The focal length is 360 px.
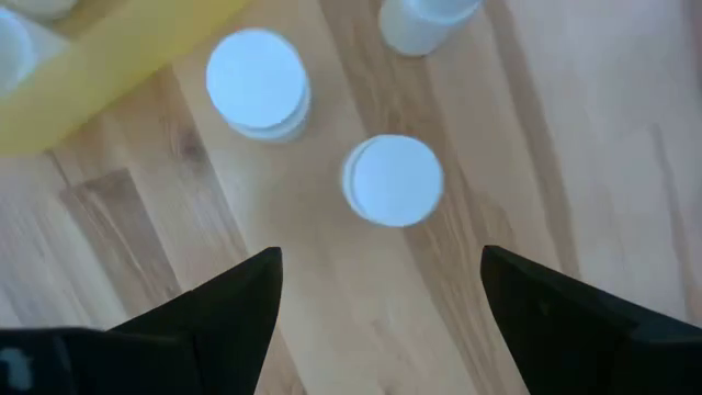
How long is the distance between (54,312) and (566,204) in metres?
0.315

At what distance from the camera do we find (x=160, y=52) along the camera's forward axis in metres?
0.174

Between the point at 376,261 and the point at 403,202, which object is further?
the point at 376,261

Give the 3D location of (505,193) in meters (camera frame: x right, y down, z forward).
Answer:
(0.095, -0.005, 0.223)

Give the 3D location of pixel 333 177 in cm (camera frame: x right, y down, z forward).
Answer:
(-1.2, -1.4, 20.8)

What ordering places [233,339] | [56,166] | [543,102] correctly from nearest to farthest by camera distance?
1. [233,339]
2. [56,166]
3. [543,102]

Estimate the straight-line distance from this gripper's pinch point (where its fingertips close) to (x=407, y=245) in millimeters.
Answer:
110

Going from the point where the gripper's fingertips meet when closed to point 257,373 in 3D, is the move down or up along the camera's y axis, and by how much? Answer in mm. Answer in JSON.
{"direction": "down", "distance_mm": 23}

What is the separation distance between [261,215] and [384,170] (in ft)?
0.308

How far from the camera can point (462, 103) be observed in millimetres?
214

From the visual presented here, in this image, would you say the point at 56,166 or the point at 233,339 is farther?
the point at 56,166

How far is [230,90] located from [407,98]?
0.112 metres

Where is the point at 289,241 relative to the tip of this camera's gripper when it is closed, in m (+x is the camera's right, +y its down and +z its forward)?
(-0.048, 0.005, 0.099)

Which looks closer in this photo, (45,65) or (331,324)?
(45,65)

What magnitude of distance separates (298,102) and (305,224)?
3.55 inches

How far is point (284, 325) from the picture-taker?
0.213 m

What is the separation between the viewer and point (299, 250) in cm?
21.0

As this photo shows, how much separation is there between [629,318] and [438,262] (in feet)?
0.526

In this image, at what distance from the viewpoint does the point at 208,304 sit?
0.069 meters

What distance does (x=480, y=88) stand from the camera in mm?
214

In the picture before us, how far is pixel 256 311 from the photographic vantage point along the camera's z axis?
0.278 feet

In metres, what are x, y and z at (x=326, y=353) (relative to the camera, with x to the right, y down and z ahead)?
(-0.017, 0.094, 0.218)

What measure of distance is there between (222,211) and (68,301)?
0.100 meters

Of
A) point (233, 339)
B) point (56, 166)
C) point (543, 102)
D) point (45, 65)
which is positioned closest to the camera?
point (233, 339)

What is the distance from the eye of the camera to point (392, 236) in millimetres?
215

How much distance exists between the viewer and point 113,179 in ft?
0.639

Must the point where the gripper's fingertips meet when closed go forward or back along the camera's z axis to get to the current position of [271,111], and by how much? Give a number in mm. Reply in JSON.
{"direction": "forward", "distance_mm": 24}
